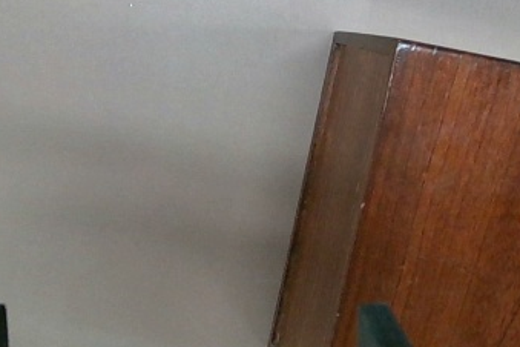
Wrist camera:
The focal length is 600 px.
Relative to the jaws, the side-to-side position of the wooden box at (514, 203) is 21 centimeters to the right.
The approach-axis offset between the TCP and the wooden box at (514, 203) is 23 centimeters.
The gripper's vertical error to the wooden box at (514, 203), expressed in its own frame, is 3 centimeters down.
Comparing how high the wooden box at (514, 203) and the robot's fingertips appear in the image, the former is higher.
